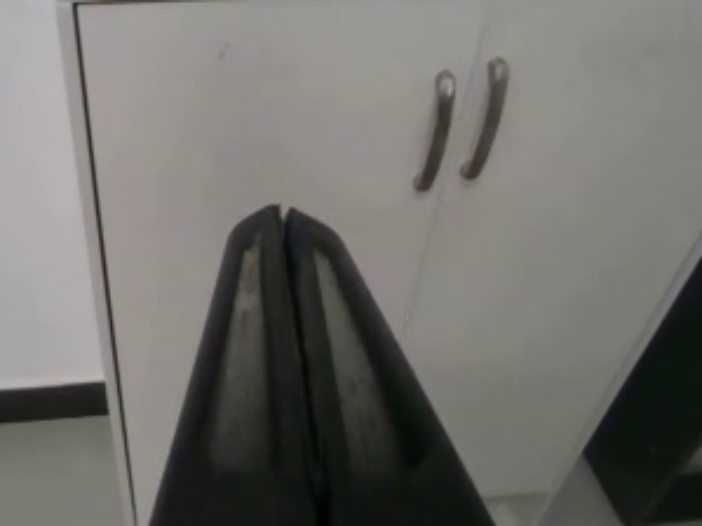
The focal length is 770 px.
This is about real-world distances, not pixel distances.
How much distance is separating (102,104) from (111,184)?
0.06 metres

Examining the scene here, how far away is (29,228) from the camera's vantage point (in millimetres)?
863

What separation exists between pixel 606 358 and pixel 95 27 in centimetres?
60.7

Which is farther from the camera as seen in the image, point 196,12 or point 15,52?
point 15,52

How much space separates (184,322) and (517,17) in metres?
0.32

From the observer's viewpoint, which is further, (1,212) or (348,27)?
(1,212)

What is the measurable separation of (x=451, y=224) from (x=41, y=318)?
0.60 meters

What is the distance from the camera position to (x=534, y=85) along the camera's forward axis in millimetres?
550

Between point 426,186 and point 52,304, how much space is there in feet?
1.96

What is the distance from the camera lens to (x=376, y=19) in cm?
47.2

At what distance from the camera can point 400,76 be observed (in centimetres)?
50.5

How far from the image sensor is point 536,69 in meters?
0.54

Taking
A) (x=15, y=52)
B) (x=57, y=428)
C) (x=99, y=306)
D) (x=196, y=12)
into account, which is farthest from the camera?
(x=57, y=428)

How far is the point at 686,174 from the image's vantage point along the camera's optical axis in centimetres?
66.0

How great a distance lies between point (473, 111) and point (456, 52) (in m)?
0.05

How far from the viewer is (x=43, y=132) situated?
2.575ft

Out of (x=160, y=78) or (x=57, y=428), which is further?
(x=57, y=428)

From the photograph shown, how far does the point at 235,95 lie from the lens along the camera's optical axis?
0.48m

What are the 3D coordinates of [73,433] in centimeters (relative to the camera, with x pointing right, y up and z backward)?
(-40.4, -25.0, -107.9)

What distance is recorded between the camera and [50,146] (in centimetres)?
79.6

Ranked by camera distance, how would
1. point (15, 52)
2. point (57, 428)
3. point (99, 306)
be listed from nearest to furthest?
1. point (99, 306)
2. point (15, 52)
3. point (57, 428)

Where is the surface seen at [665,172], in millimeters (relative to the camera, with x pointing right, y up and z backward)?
(241, 71, -650)

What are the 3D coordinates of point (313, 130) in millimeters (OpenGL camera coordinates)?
(-26, 88, -514)
